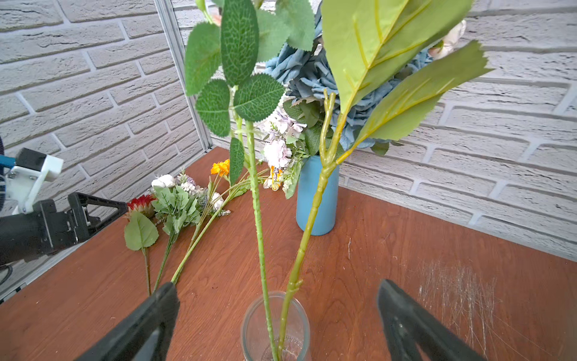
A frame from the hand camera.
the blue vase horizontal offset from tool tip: Right by 0.11 meters.
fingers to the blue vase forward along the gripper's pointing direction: 0.31 meters.
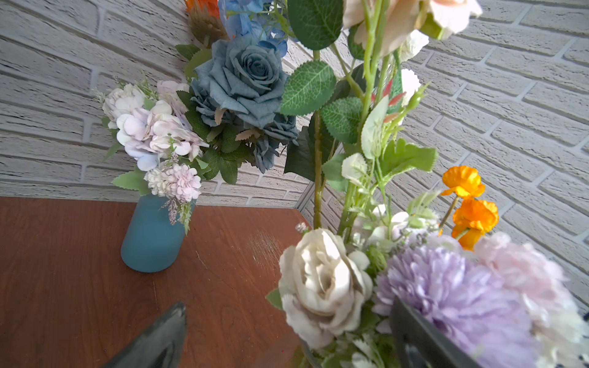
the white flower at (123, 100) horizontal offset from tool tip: Left by 0.19 meters.
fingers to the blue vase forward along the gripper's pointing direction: 0.23 meters.
